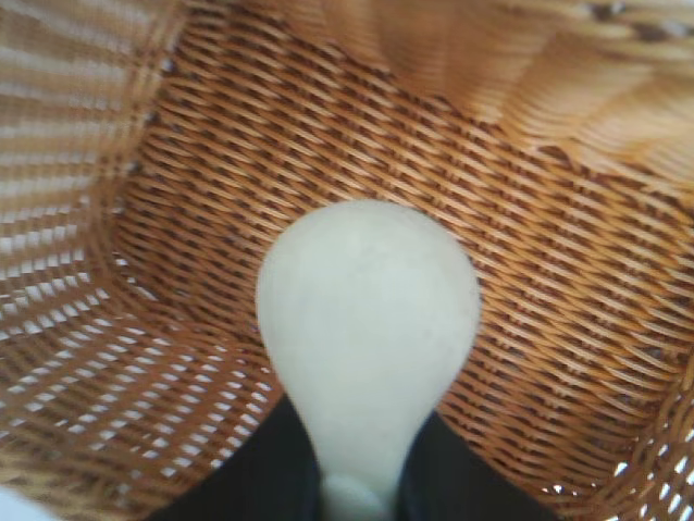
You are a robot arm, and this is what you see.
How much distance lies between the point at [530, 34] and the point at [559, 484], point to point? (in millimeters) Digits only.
170
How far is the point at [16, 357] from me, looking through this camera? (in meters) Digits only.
0.186
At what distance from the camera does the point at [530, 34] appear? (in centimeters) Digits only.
13.2
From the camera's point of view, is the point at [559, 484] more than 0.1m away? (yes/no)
Yes.
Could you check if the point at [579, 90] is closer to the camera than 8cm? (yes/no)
No.
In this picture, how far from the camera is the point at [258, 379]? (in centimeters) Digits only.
22.2
